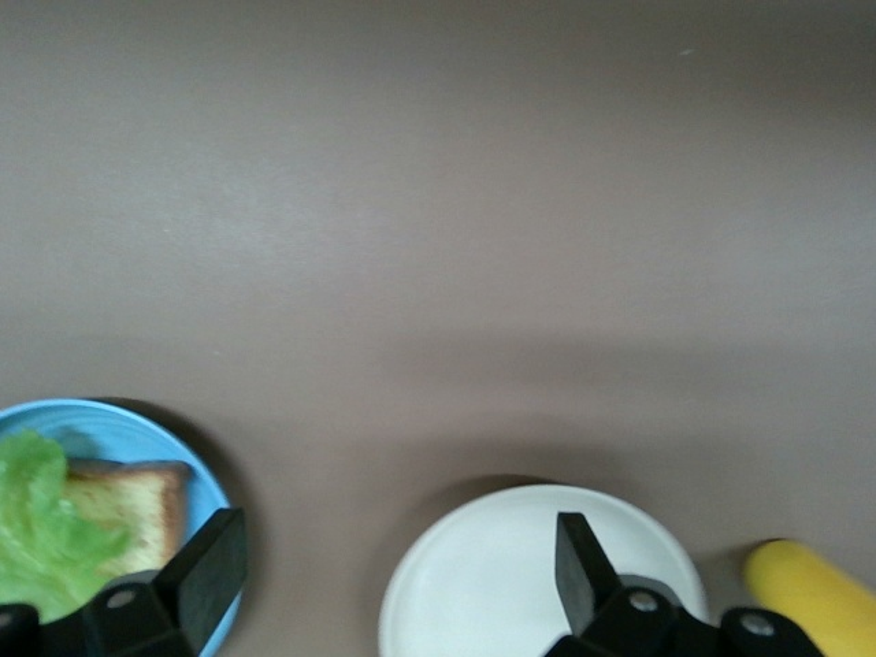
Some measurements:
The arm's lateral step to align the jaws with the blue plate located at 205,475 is 5.0 in to the left.
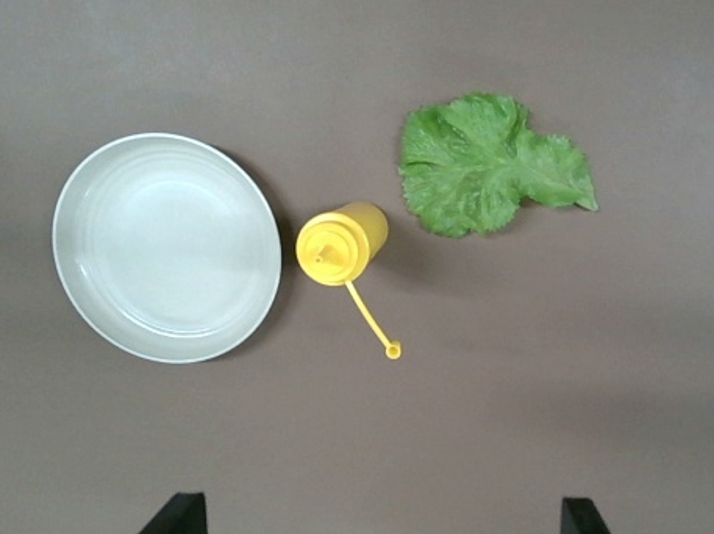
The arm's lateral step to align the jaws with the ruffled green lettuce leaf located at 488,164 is 2.5 in to the right.
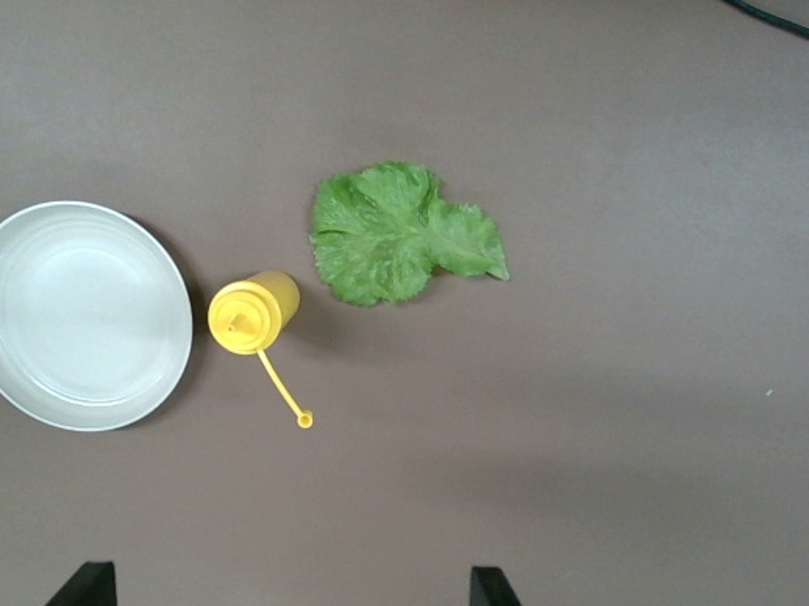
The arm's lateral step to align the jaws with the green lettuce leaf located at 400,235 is 2.6 in to the right.
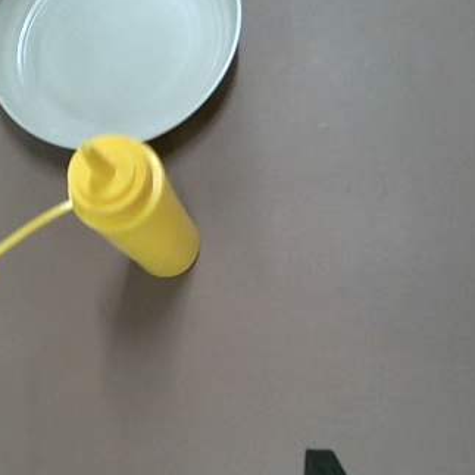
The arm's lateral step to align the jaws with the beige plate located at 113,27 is 1.5 in to the left.
